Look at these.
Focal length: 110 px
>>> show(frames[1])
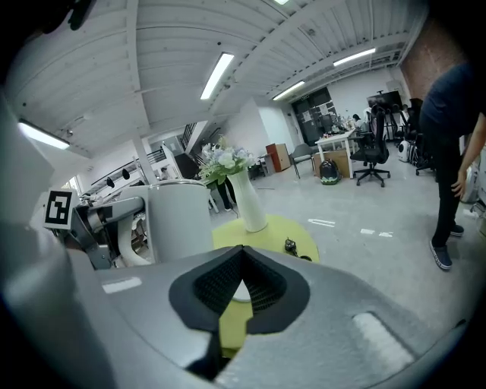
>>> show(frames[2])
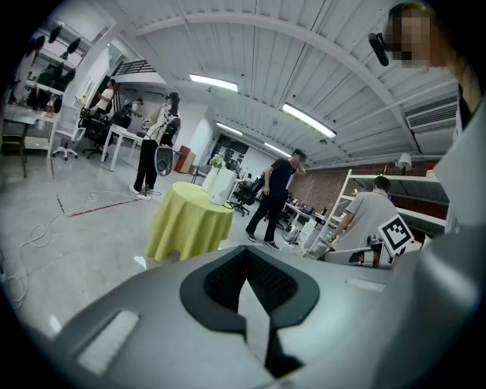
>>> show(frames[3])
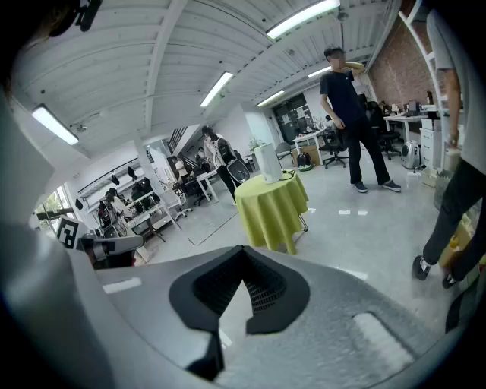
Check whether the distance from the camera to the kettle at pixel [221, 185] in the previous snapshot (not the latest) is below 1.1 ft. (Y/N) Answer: N
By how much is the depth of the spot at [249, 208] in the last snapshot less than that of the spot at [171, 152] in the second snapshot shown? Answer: 2.6 ft
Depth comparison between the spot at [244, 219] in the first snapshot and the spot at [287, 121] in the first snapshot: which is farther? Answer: The spot at [287, 121] in the first snapshot
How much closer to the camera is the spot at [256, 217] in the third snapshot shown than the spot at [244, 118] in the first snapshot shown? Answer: 10.2 ft
